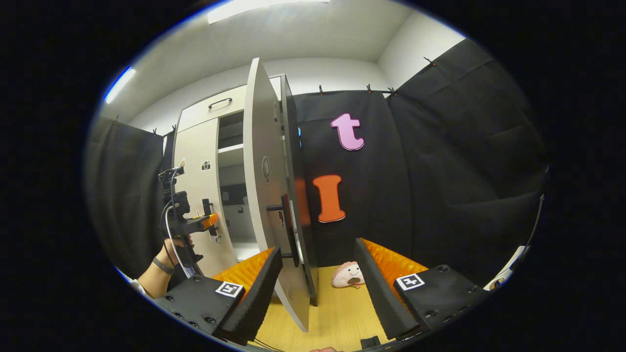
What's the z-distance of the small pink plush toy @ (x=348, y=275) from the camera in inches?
approx. 26.2 in

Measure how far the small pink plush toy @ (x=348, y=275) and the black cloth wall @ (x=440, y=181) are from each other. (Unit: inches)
approx. 30.6 in

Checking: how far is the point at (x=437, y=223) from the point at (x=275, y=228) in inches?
approx. 36.4 in

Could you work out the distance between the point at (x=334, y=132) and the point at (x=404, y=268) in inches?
approx. 39.5 in

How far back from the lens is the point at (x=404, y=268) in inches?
approx. 3.1 in

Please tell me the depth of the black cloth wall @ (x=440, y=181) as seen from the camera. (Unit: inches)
approx. 26.8 in

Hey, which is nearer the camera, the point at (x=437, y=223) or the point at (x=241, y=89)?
the point at (x=241, y=89)

